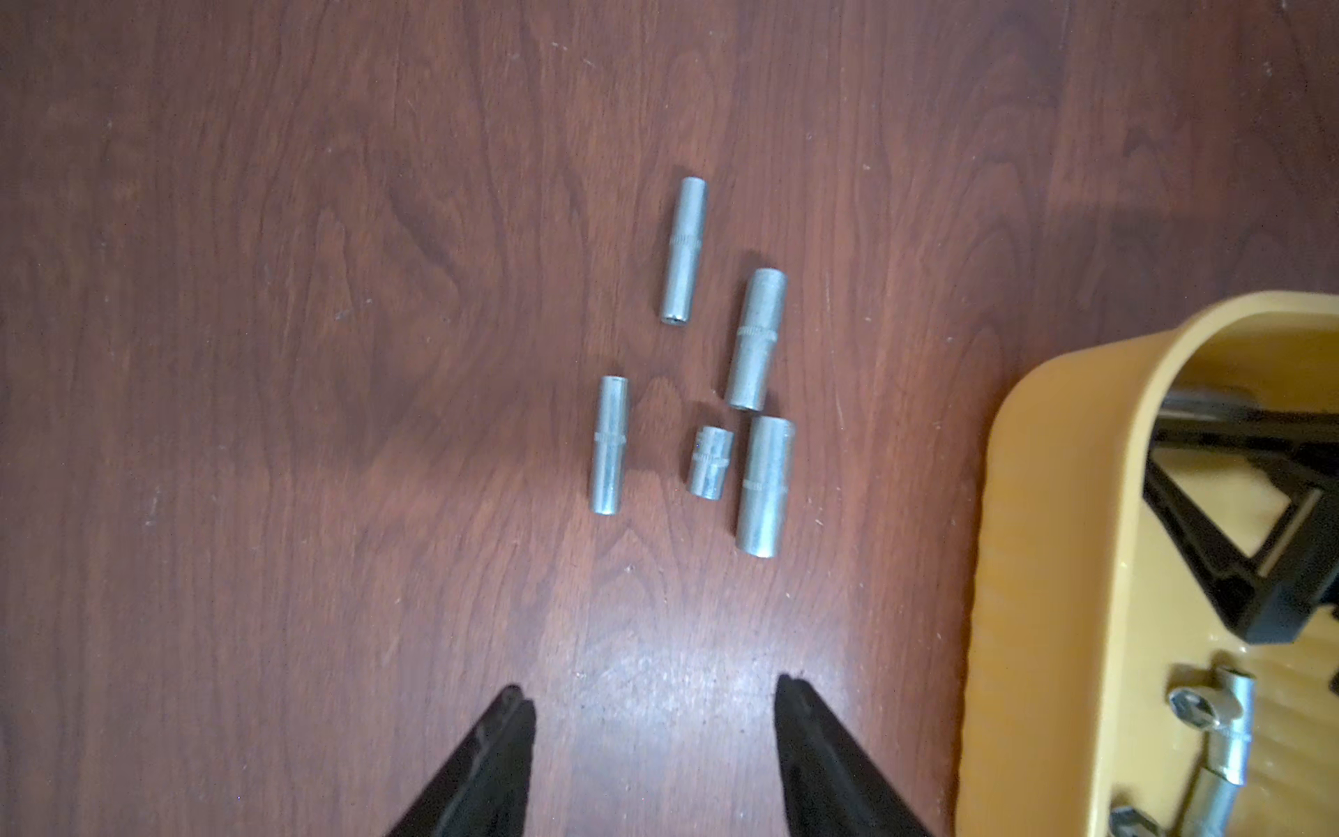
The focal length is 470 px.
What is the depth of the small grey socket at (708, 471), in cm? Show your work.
Actual size: about 2.5 cm
Opposite edges: (703, 497), (717, 428)
Size in pixels = sqrt((717 - 703)^2 + (497 - 428)^2) = 70 px
Distance from the camera = focal length * actual size / size in pixels = 470 * 2.5 / 70 = 16.8 cm
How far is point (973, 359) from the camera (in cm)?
19.8
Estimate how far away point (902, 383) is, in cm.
19.3
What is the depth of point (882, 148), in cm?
18.8
